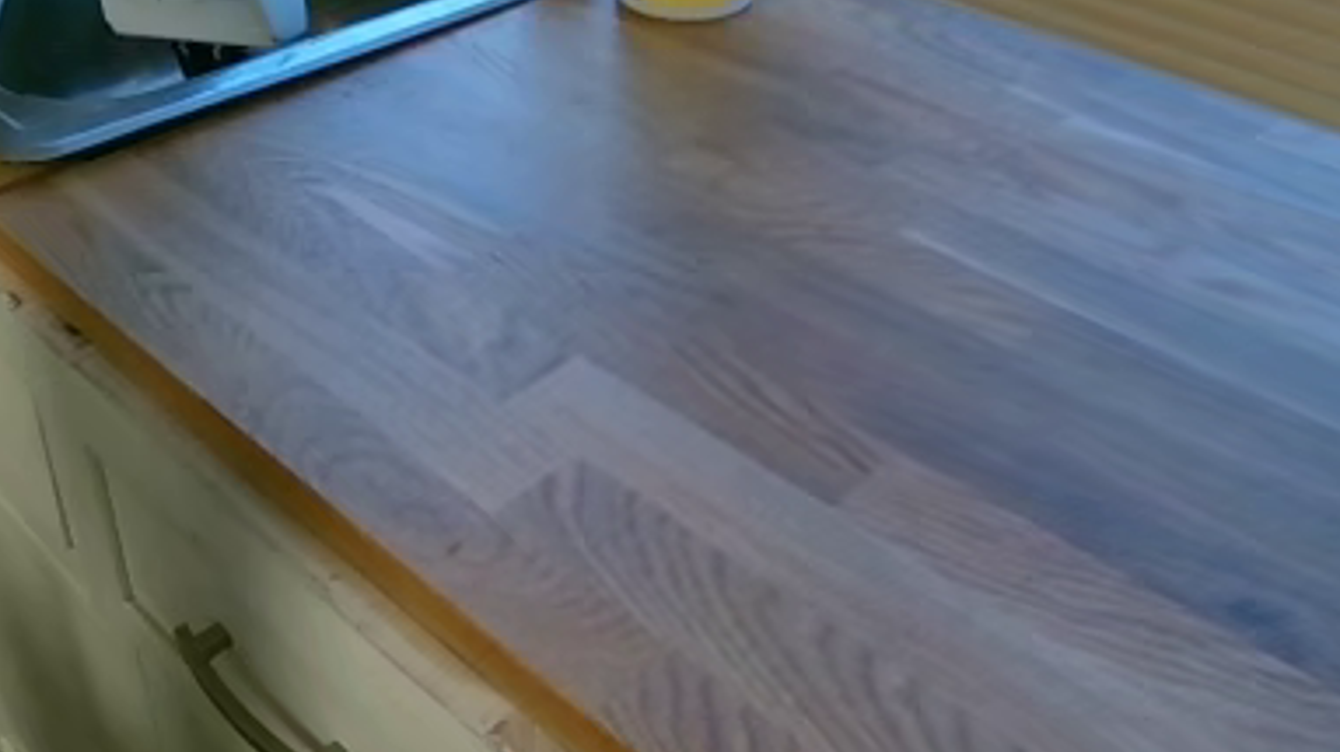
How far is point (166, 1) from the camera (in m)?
1.082
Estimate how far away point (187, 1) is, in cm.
106.8
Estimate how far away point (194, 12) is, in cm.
106.9
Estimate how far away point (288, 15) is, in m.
1.031
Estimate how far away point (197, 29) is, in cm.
107.6
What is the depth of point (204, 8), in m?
1.061
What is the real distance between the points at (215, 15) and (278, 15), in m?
0.066
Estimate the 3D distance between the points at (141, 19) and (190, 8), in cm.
6.4
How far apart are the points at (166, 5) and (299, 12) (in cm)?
12.3
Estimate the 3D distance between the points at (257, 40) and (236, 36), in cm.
2.2
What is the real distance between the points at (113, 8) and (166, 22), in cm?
6.1
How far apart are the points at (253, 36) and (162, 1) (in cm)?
9.7
